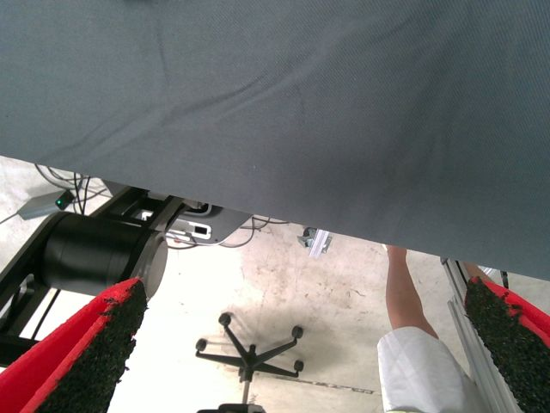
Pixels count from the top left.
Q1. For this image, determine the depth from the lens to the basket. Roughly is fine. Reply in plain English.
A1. I don't see any basket in this image.

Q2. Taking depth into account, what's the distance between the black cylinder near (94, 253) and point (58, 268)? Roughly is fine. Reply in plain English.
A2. Taking depth into account, the black cylinder near (94, 253) and point (58, 268) are 0.06 metres apart.

